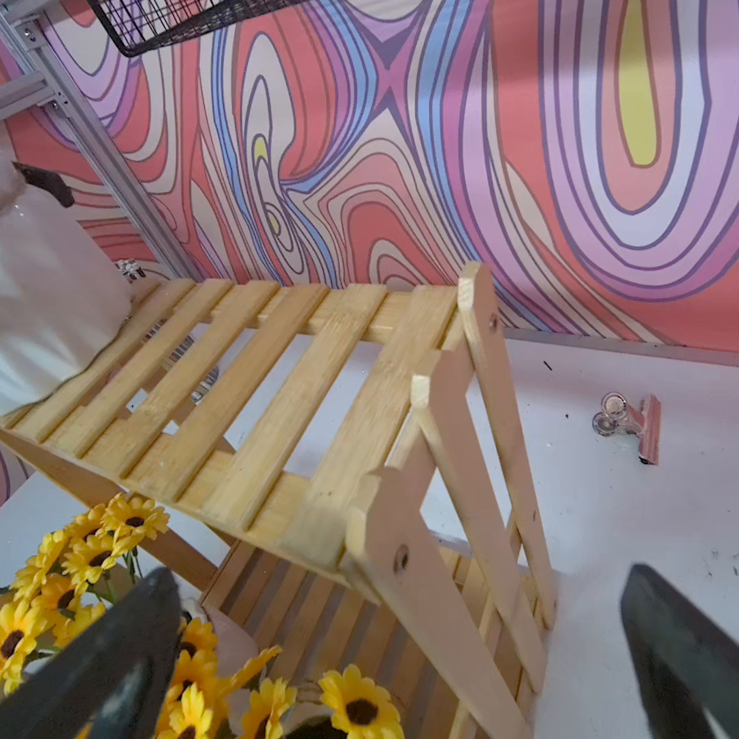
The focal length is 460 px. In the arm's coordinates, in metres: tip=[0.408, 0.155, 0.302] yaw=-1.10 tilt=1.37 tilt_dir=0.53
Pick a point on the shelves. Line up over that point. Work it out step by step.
Shelves: pixel (233, 403)
Where the gripper would land: below the picture
Offset right in the picture ≈ -0.070 m
Offset up in the picture ≈ 0.075 m
Picture right, in the arm's axes = (cos(yaw), sin(yaw)) = (cos(-1.10), sin(-1.10)) = (0.454, -0.891)
Picture up, in the arm's axes = (-sin(yaw), cos(yaw)) = (0.891, 0.454)
Move = offset right · picture right + offset up · picture up = -0.070 · (0.454, -0.891) + 0.075 · (0.891, 0.454) = (0.035, 0.096) m
Goal = tip + move = (0.408, 0.155) + (0.035, 0.096) = (0.443, 0.251) m
Distance to move = √(0.035² + 0.096²) = 0.102 m
Lined up to begin with (within 0.02 m)? 0.102 ≥ 0.02, so no
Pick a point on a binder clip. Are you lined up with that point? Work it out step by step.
Binder clip: pixel (632, 420)
Where the gripper would land: below the picture
Offset right in the picture ≈ 0.140 m
Offset up in the picture ≈ 0.235 m
Picture right, in the arm's axes = (cos(yaw), sin(yaw)) = (cos(-1.10), sin(-1.10)) = (0.454, -0.891)
Picture up, in the arm's axes = (-sin(yaw), cos(yaw)) = (0.891, 0.454)
Move = offset right · picture right + offset up · picture up = 0.140 · (0.454, -0.891) + 0.235 · (0.891, 0.454) = (0.273, -0.018) m
Goal = tip + move = (0.408, 0.155) + (0.273, -0.018) = (0.681, 0.137) m
Distance to move = √(0.273² + (-0.018)²) = 0.274 m
Lined up (within 0.02 m)? 0.274 ≥ 0.02, so no
